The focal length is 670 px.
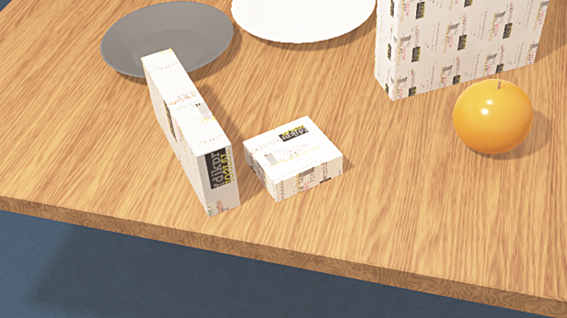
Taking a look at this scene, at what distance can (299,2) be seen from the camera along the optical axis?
95.0 centimetres

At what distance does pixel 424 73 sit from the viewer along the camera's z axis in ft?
2.550

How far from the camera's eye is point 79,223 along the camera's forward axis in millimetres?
716

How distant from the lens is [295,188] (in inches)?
27.05

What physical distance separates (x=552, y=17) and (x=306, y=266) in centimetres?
49.2

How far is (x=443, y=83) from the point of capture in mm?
797

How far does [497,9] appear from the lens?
0.749 meters

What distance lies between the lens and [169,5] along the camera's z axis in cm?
93.4

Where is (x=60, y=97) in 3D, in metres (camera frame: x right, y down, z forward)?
(-0.280, -0.077, 0.835)

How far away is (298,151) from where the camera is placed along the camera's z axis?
69.7 cm

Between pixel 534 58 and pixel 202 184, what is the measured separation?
0.437 metres

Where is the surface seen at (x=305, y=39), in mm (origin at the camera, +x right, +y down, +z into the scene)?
(27, -154, 875)

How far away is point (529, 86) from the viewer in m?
0.794

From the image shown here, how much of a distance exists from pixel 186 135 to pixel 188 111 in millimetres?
35

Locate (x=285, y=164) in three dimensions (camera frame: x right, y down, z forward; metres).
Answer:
(0.002, 0.005, 0.684)

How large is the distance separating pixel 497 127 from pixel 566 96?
15.7 centimetres
